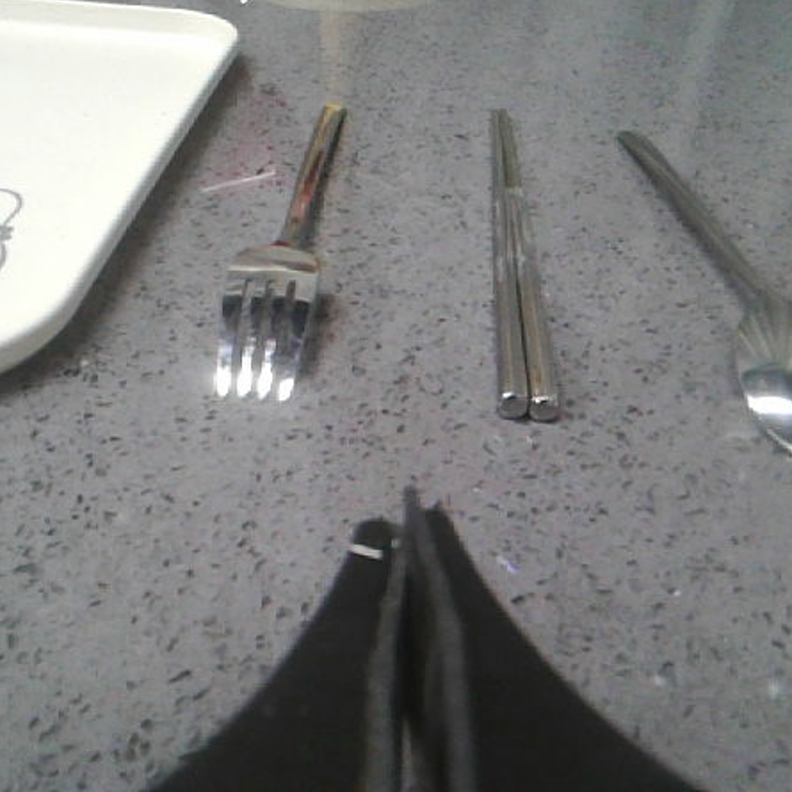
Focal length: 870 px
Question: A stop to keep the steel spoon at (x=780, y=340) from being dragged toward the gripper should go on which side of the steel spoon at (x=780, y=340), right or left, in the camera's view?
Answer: left

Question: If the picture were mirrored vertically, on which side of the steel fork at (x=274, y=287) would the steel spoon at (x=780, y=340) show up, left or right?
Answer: right

